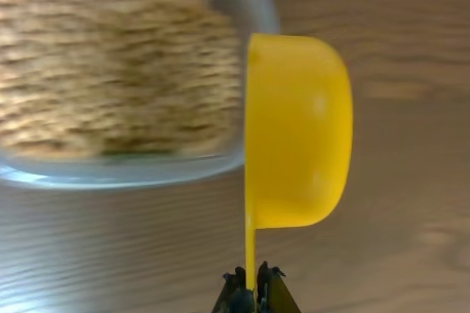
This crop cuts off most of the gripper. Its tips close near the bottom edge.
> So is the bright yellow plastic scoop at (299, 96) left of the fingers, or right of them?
Right
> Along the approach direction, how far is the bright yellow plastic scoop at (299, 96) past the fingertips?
0.9 in
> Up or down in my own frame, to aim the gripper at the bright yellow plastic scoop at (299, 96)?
Up
